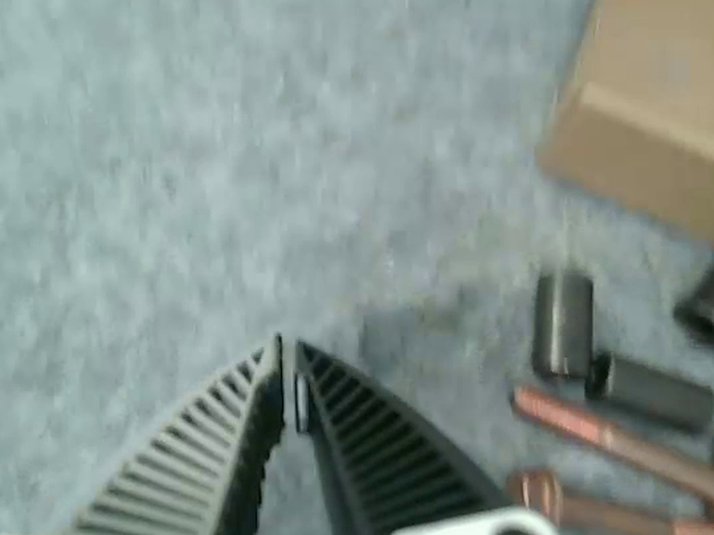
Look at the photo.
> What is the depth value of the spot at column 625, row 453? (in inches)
6.7
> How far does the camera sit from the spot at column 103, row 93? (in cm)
20.1
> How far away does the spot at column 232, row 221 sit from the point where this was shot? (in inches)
7.4
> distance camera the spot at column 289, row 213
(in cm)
19.2
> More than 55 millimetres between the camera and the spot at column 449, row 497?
Yes
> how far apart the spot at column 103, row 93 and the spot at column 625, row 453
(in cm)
19.8
